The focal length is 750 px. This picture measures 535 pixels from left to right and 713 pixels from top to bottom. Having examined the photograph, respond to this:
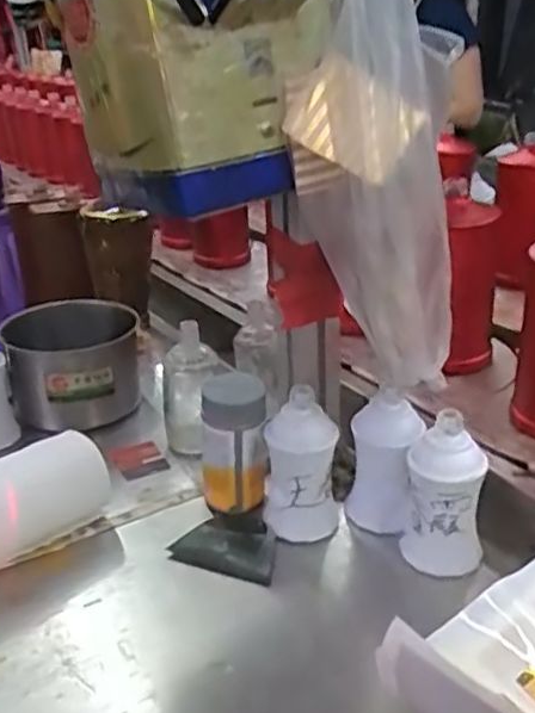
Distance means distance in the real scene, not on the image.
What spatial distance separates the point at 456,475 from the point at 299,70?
11.41 inches

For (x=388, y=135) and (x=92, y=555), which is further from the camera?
(x=92, y=555)

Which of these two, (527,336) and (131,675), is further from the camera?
(527,336)

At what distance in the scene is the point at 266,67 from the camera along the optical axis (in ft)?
1.51

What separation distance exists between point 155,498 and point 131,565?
0.08 m

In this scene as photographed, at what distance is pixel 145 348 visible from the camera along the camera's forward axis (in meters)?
0.91

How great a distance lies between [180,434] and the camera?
0.71 m

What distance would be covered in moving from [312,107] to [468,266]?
309mm

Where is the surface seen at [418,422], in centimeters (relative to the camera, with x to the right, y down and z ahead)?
(11.5, 5.0, 57.0)

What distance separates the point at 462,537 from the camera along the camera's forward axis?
54.2 centimetres

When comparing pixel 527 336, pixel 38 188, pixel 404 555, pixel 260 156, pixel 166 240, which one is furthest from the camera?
pixel 166 240

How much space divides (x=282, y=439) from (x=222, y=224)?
652 millimetres

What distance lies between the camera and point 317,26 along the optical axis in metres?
0.46

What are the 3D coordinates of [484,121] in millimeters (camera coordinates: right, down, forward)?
(602, -656, 2070)

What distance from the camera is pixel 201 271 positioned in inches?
43.12

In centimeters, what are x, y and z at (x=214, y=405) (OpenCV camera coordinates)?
(-4.1, 3.9, 58.2)

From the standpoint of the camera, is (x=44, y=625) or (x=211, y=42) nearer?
(x=211, y=42)

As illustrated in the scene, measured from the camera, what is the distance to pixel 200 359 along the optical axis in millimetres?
665

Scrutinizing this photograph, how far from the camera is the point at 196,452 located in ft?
2.30

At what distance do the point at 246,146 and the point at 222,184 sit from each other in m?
0.03

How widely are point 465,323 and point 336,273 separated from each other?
229 millimetres

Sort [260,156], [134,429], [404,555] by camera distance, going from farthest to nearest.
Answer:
1. [134,429]
2. [404,555]
3. [260,156]

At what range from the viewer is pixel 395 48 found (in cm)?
45.9
